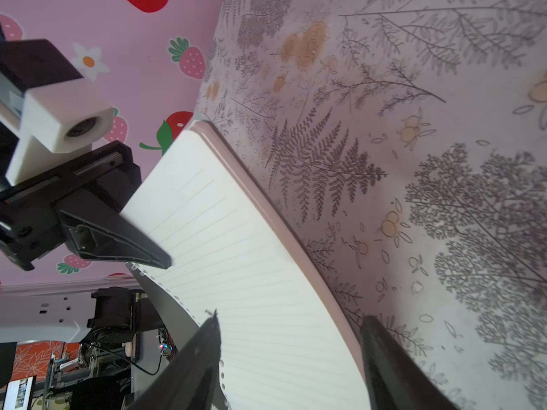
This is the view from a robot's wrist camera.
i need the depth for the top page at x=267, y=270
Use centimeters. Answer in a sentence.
The range from the camera to the top page at x=267, y=270 is 12.4cm.

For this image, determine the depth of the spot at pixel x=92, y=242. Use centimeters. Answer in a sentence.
The spot at pixel x=92, y=242 is at a depth of 18.0cm.

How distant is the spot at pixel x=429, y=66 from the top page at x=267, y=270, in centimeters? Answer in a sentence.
The actual distance between the top page at x=267, y=270 and the spot at pixel x=429, y=66 is close to 15.6cm.

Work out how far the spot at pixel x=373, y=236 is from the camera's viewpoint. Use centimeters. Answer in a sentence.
From the viewpoint of this photo, the spot at pixel x=373, y=236 is 16.0cm away.

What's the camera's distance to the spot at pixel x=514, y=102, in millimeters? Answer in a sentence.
The camera is separated from the spot at pixel x=514, y=102 by 105mm.

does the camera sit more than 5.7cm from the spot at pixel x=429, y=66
Yes.

